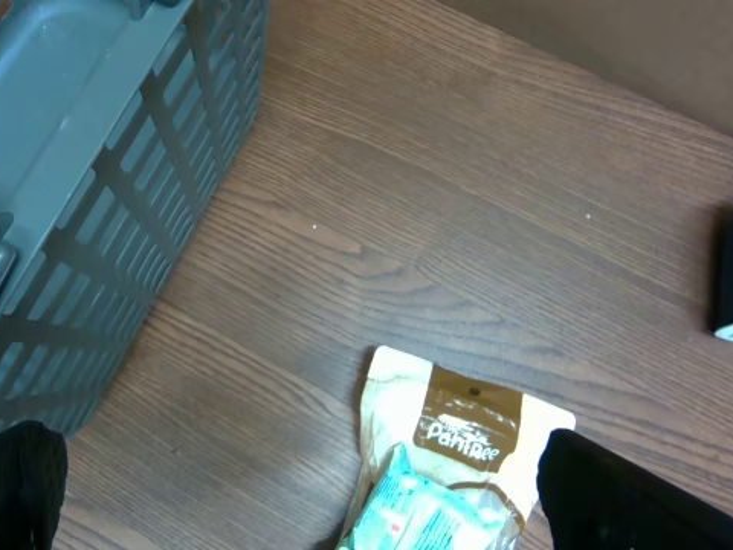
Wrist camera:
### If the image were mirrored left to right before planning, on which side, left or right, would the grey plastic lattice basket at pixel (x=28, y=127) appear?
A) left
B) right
B) right

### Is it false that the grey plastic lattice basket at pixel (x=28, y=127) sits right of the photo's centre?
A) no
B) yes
B) yes

